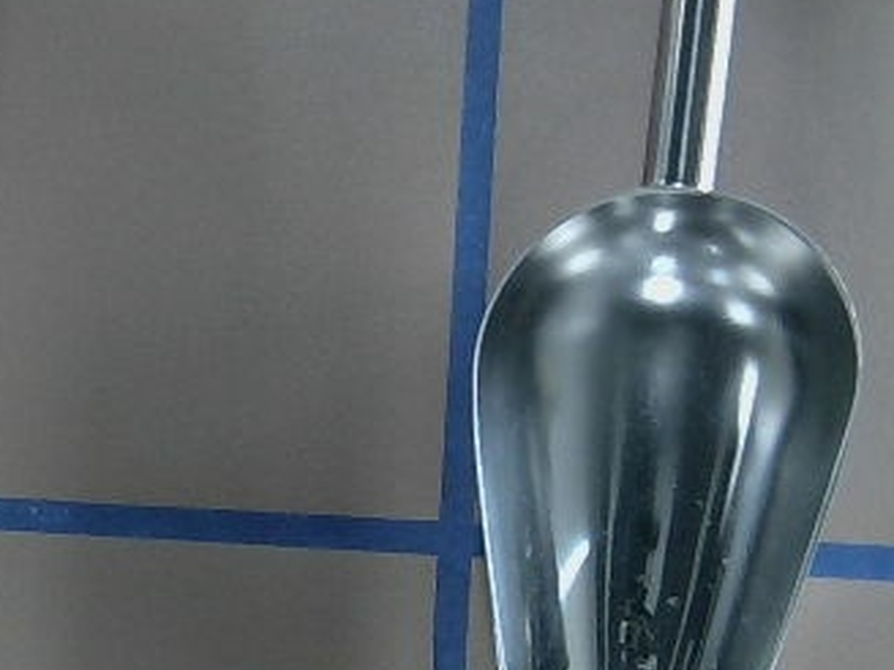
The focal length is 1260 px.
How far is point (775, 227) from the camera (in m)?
0.31
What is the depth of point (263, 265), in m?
0.38
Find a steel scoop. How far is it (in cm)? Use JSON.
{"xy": [666, 448], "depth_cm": 32.8}
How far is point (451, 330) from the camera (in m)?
0.37
